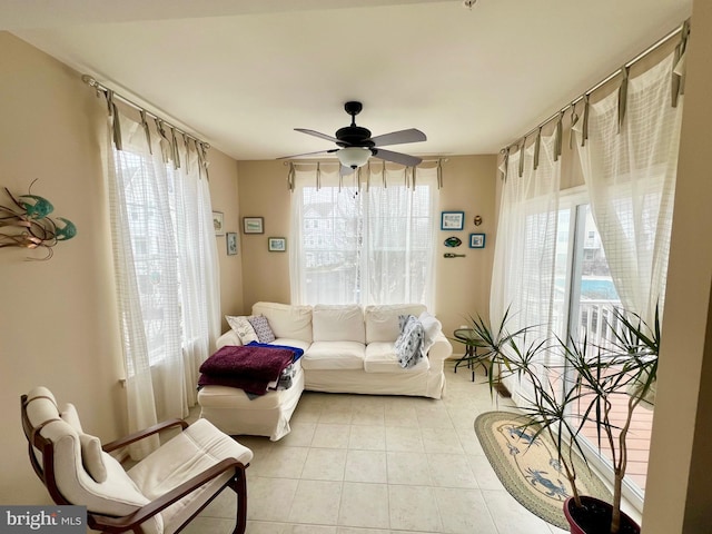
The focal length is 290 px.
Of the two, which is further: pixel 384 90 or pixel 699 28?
pixel 384 90

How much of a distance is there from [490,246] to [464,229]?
15.3 inches

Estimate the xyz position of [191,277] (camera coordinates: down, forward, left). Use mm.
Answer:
(100, 2744, 1550)

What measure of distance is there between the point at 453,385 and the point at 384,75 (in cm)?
309

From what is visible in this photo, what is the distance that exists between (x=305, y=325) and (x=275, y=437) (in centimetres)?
139

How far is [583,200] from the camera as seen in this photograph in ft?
6.98

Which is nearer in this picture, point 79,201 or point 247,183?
point 79,201

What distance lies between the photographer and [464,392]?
3.16 meters

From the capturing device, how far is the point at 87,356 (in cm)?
187

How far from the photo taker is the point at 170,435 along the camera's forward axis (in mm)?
2455

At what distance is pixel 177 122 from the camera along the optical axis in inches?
101

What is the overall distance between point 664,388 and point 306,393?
2878 mm

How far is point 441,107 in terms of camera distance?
2275 mm

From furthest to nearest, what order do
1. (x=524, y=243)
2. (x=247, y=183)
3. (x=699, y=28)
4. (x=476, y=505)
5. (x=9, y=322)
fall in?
(x=247, y=183) → (x=524, y=243) → (x=476, y=505) → (x=9, y=322) → (x=699, y=28)

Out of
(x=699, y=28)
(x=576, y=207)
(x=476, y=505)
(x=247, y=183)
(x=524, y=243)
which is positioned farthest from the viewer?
(x=247, y=183)

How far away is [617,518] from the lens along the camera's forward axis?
50.1 inches

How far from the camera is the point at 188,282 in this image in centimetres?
270

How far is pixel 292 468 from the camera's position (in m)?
2.10

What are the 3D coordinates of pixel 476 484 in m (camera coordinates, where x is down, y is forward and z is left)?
(1.47, 1.96, -0.82)

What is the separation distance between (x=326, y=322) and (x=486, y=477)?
83.7 inches

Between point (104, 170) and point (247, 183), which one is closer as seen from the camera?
point (104, 170)

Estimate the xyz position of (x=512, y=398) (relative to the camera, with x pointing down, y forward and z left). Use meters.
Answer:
(1.34, 2.96, -1.59)

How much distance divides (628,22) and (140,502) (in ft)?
10.2
